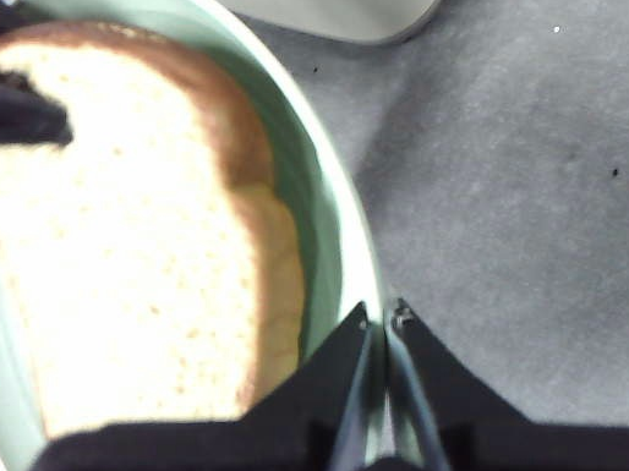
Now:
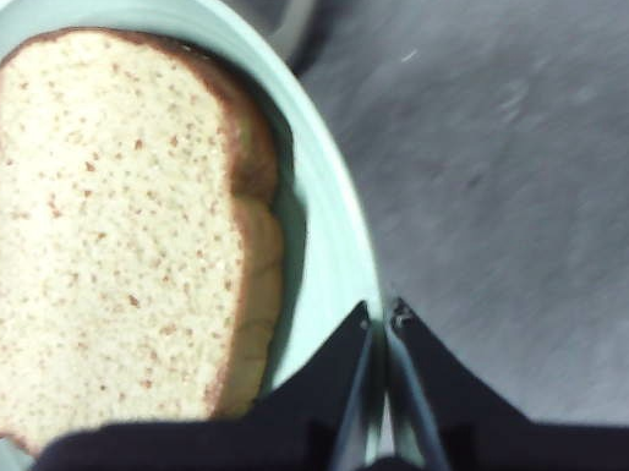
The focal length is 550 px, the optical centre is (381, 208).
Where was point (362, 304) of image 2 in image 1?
on the gripper
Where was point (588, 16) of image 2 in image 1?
out of view
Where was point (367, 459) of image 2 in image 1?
moved
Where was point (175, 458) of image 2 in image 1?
on the gripper
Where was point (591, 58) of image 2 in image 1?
out of view
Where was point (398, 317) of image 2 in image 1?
on the gripper
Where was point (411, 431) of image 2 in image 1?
on the gripper
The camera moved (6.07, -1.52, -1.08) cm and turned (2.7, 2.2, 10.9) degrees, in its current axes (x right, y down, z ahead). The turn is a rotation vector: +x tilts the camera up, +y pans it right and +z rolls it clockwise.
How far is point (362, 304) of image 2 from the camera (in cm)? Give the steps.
Match in image 1: it moves with the camera, so can't triangulate
Depth ≈ 12.6 cm
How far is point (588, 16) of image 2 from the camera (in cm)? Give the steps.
Match in image 1: out of view, so can't triangulate
Depth ≈ 30.4 cm
